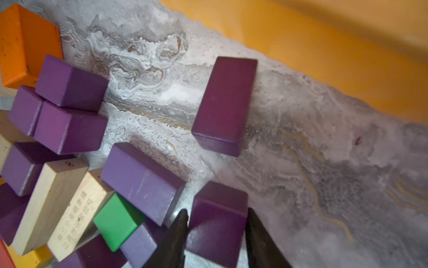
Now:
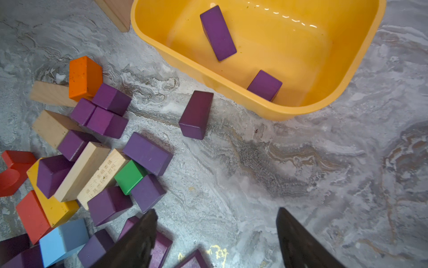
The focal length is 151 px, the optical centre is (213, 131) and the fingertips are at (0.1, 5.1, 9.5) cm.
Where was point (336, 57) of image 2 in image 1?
out of view
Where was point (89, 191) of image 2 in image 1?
[62, 237]
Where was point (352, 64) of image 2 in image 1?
out of view
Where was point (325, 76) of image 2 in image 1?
out of view
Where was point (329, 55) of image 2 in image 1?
out of view
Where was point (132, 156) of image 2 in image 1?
[115, 187]
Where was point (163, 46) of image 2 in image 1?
out of view
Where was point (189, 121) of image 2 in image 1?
[214, 130]
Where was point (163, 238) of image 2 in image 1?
out of view
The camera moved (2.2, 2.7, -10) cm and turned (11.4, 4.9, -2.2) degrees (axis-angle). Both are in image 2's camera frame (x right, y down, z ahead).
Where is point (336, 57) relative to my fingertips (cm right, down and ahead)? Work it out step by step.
In image 1: out of view, so can't triangulate
Estimated depth ≈ 17.1 cm
Right of the camera ≈ 14.0 cm
Down from the camera ≈ -7.8 cm
From the fingertips = (right, down, depth) - fingertips = (14.0, -7.8, 17.1) - (0.1, 5.1, 9.5) = (13.9, -12.9, 7.6) cm
Between the fingers? no
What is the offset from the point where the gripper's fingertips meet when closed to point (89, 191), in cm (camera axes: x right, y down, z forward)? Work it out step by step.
In image 1: (62, 237)
Lens distortion: small
Corrected for the turn = (62, 237) rotated by (-11.4, -4.9, 2.2) degrees = (-8, 298)
Parallax in y = 298 - 191 = 107 px
Pixels from centre = 298 - 131 = 167 px
Depth = (focal length × move down - pixels from centre × move ahead) / parallax = (151 × 2.7 - 167 × (-10)) / 107 = (407.7 - (-1670)) / 107 = 2077.7 / 107 = 19.4 cm
Right of the camera ≈ -16.1 cm
Down from the camera ≈ 7.2 cm
From the fingertips = (right, down, depth) - fingertips = (-16.1, 7.2, 19.4) - (0.1, 5.1, 9.5) = (-16.2, 2.1, 9.9) cm
Between the fingers? no
